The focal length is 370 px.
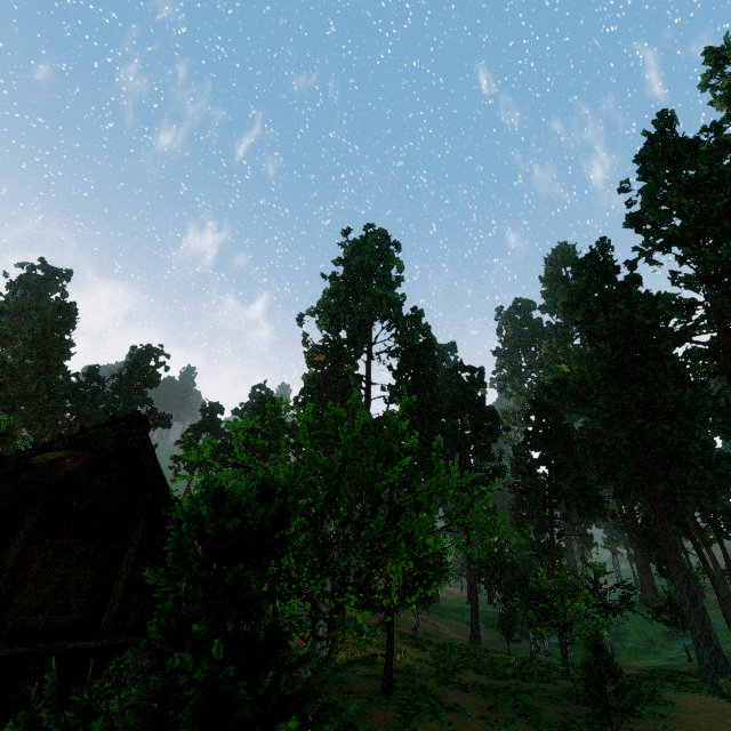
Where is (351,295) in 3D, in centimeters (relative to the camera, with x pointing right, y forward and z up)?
(-223, 5703, 1096)

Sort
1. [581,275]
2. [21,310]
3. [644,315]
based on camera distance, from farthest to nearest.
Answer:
[21,310], [581,275], [644,315]

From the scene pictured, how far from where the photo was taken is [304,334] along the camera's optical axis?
4625 centimetres

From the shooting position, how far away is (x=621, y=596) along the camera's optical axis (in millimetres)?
28719

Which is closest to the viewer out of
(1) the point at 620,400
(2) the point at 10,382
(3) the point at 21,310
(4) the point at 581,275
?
(1) the point at 620,400

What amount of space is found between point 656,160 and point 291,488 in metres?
46.5

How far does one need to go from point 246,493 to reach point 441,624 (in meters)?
47.7

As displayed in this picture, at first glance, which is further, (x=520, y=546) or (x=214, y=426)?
(x=214, y=426)

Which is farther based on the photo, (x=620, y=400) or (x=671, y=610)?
(x=671, y=610)

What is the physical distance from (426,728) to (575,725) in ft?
23.0

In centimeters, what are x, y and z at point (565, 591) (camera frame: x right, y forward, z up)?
(2321, 4231, -2611)

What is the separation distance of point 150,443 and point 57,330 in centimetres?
6123

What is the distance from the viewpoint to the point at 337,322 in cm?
4506

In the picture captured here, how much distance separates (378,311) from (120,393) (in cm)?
4406

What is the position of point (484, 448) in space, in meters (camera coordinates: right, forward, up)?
(13.84, 42.38, -9.60)

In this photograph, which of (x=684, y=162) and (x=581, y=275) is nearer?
(x=684, y=162)

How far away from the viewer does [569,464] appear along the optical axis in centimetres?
3466

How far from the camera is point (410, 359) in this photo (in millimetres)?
44062

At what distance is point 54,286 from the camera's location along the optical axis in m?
63.2

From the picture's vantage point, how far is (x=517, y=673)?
73.0 ft

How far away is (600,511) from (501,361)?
157ft

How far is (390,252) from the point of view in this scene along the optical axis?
52.2m

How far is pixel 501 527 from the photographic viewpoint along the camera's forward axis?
8055mm
